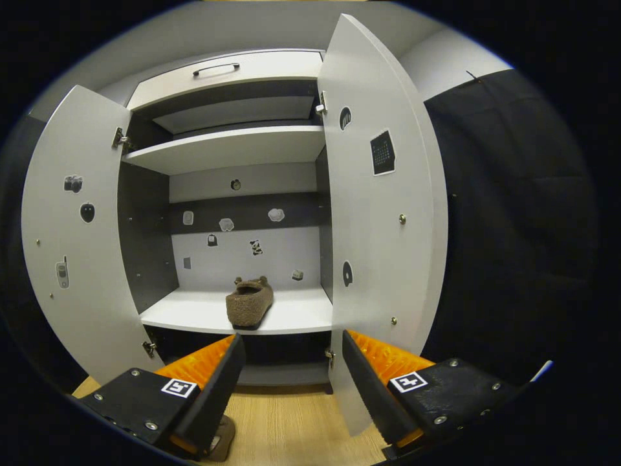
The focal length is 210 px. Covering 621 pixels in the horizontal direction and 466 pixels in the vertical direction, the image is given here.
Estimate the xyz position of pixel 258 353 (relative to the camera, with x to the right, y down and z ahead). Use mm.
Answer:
(-151, 423, 525)

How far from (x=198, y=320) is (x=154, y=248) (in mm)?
289

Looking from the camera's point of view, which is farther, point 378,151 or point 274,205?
point 274,205

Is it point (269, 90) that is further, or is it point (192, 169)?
point (192, 169)

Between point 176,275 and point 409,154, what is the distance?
760mm

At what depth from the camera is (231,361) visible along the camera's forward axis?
106 mm

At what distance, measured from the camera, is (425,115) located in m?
0.110

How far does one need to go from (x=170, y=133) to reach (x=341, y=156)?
0.666m

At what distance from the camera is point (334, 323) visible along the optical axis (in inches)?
14.54

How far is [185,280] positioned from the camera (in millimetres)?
616

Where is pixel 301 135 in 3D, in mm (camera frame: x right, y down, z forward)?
(-16, -251, 421)

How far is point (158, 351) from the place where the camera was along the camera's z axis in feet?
1.216

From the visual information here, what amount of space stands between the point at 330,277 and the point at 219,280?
382 mm

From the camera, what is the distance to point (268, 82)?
1.233ft

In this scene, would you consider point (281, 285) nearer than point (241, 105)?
No

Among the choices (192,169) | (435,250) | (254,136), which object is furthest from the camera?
(192,169)

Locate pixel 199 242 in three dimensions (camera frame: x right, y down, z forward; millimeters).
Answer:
(-368, 34, 616)

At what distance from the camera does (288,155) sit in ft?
1.839

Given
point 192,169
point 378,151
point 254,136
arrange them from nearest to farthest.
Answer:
point 378,151 → point 254,136 → point 192,169

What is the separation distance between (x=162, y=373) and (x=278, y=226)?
1.954ft

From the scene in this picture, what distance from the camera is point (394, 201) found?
16.3 centimetres

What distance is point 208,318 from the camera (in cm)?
40.8

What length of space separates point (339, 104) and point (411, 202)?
0.225 metres
